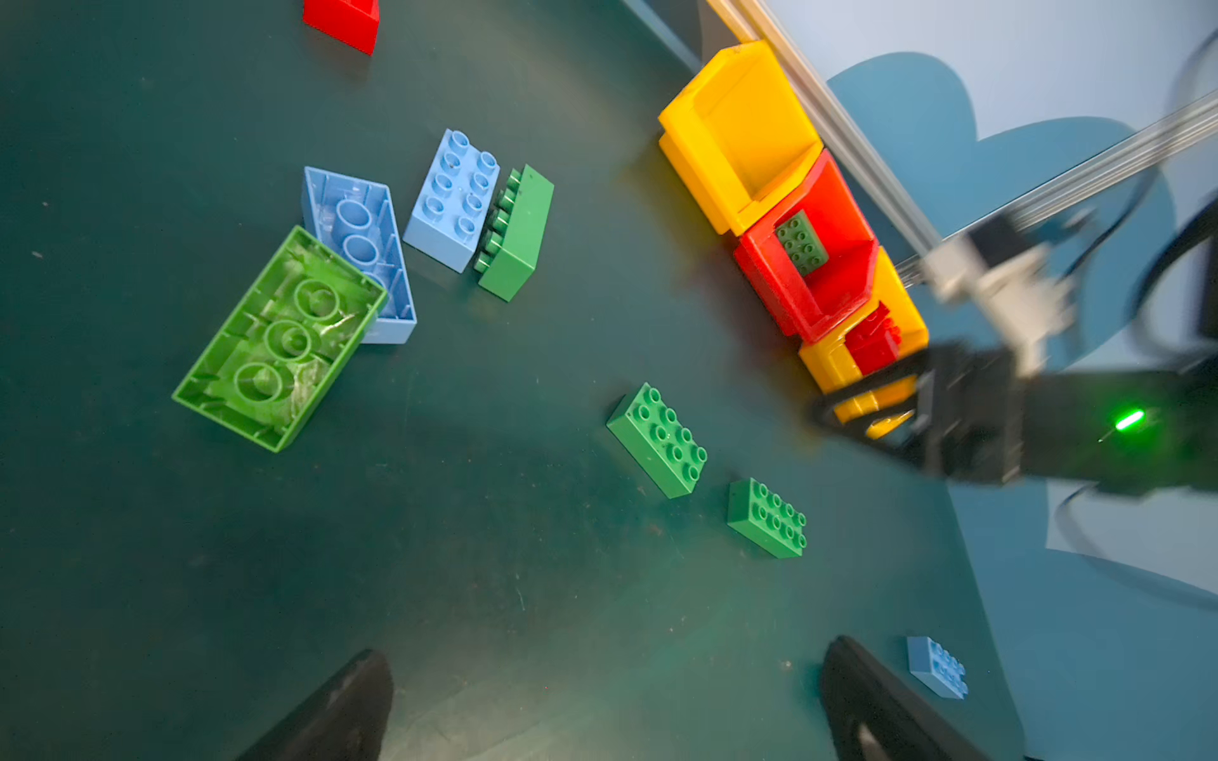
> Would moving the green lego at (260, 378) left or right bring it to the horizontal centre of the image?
Right.
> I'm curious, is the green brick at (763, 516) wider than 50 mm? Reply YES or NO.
NO.
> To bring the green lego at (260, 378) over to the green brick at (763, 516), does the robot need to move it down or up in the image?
Down.
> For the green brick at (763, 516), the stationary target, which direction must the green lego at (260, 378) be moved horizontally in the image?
Right.
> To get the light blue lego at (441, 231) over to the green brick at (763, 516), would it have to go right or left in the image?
Right.
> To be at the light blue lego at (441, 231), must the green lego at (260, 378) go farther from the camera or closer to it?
Farther.
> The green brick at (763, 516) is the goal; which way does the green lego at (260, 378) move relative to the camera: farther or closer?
Farther.
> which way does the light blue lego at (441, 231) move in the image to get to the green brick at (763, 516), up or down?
Down.
